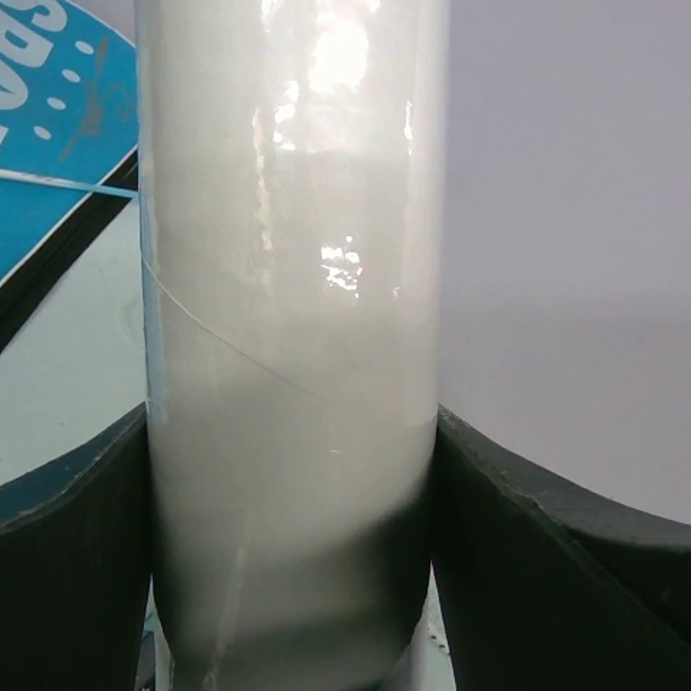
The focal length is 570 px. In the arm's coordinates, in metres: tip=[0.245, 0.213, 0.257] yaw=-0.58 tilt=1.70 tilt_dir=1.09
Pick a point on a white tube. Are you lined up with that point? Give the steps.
White tube: at (291, 115)
Going straight down, the gripper lands at: (9, 673)
Gap right in the picture ≈ -0.047 m (measured parallel to the ground, though from here the point appears right of the landing spot)
Gap up in the picture ≈ -0.009 m (measured parallel to the ground, though from here the point appears above the landing spot)
Picture right, in the arm's axes = (cos(yaw), sin(yaw)) = (cos(-0.58), sin(-0.58)) = (0.836, -0.548)
Picture up, in the arm's axes = (-sin(yaw), cos(yaw)) = (0.548, 0.836)
Move = gap right · picture right + gap up · picture up = -0.047 · (0.836, -0.548) + (-0.009) · (0.548, 0.836) = (-0.044, 0.018) m
Goal = tip + move = (0.245, 0.213) + (-0.044, 0.018) = (0.201, 0.231) m
Distance to move = √((-0.044)² + 0.018²) = 0.048 m
Lined up (within 0.02 m)? 0.048 ≥ 0.02, so no
